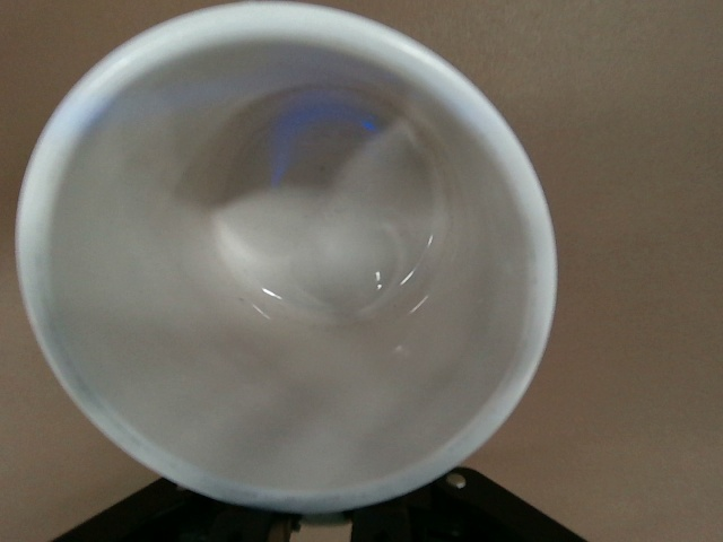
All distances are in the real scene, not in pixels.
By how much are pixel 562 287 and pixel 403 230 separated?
7.6 centimetres

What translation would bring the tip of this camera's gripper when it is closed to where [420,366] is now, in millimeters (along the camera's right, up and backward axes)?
(27, 32, 36)

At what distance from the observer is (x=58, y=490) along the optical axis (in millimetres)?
221

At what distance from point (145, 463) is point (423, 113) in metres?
0.102

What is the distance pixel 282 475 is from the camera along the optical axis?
0.097m

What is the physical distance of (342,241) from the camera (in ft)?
0.542

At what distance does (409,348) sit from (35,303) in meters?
0.099

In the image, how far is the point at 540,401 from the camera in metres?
0.198

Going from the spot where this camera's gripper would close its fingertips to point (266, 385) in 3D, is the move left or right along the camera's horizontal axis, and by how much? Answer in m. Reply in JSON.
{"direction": "left", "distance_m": 0.018}

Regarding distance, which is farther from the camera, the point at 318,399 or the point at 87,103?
the point at 318,399

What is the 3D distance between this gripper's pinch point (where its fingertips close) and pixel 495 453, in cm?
8.8

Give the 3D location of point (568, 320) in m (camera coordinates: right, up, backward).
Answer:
(0.089, -0.020, -0.189)

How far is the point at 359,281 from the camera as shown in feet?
0.552

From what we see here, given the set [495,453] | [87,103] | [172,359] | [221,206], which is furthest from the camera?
[495,453]

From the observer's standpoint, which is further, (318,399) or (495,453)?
(495,453)

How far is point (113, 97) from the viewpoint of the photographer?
8.6cm

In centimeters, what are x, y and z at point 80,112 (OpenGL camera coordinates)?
(-5.6, 3.2, -8.5)

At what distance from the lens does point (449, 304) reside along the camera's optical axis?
14.2 cm

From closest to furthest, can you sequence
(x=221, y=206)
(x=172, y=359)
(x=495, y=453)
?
(x=172, y=359)
(x=221, y=206)
(x=495, y=453)

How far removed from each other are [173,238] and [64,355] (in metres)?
0.052

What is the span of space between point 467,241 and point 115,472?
0.675 ft

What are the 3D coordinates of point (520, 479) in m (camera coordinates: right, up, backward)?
(0.075, -0.099, -0.208)

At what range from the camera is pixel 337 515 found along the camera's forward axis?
10.0 cm

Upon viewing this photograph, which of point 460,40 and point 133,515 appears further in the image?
point 460,40

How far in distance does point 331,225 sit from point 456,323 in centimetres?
6.2

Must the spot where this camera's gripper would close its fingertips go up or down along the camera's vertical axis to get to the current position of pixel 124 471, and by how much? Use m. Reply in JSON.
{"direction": "down", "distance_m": 0.039}

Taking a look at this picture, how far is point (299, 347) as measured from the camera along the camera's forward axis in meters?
0.153
